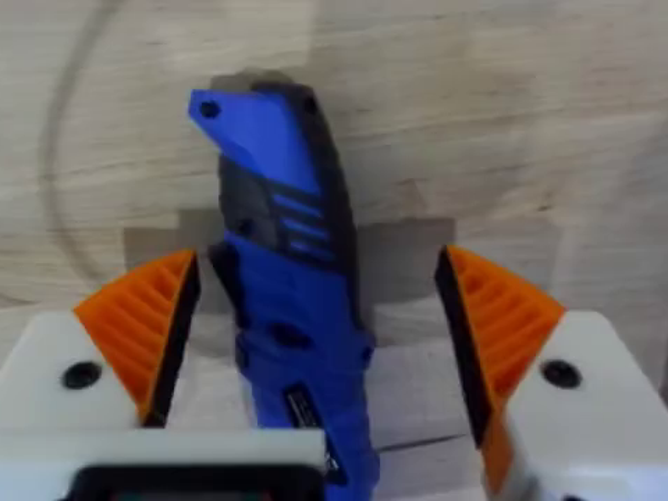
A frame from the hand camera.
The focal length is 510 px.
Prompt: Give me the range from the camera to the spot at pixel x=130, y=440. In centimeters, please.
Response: 11.7 centimeters

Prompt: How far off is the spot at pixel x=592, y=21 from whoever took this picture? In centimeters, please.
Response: 20.4 centimeters

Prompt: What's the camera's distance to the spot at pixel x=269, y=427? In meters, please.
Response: 0.205 meters

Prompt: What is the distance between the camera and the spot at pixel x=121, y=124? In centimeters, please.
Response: 19.5 centimeters

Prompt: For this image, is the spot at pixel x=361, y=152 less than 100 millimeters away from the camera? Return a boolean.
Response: false

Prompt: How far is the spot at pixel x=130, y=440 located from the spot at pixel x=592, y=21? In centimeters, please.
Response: 21.9 centimeters

